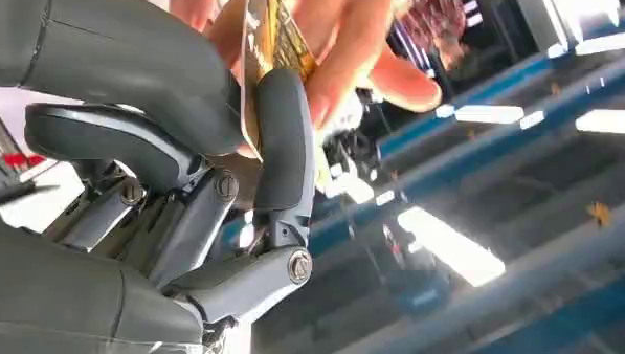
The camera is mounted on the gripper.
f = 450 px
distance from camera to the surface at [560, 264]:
243 centimeters
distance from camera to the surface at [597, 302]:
221 centimeters
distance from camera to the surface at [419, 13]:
293 centimeters
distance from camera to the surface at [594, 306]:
221 centimeters
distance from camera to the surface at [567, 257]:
242 centimeters
